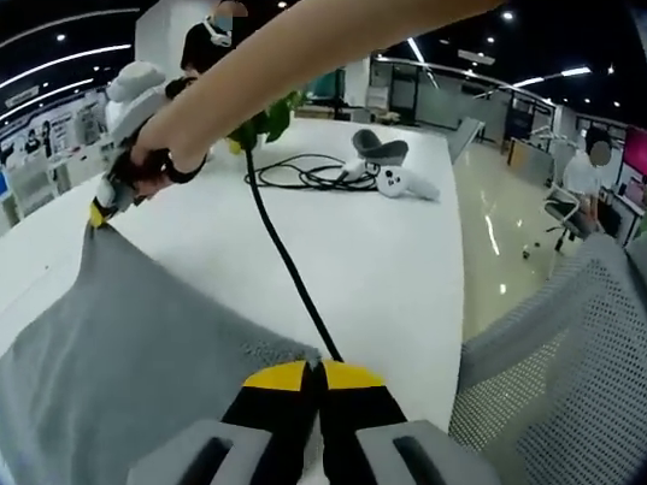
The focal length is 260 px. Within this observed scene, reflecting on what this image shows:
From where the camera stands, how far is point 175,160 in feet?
0.626

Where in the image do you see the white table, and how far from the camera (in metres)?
[369,254], 0.337 metres

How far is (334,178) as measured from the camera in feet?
1.865

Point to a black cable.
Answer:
(284,254)

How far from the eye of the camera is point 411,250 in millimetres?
348

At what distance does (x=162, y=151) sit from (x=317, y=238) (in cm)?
23.4

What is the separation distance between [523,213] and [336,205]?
3.302 meters

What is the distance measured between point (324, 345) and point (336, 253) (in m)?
0.144

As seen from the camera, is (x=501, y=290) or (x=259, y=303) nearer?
(x=259, y=303)

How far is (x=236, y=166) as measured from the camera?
64.9cm

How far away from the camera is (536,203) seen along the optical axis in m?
2.881

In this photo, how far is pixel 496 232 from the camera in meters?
2.083

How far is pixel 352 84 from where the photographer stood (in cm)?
499.6

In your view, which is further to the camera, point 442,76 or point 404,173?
point 442,76

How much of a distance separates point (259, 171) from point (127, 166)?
42.9 centimetres

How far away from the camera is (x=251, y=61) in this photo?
0.133m

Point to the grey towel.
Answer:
[128,338]

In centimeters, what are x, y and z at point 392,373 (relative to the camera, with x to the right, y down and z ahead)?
(5.9, 11.2, 19.2)

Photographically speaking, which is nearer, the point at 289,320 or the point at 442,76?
the point at 289,320

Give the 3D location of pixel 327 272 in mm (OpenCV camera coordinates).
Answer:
(4, 36, 302)
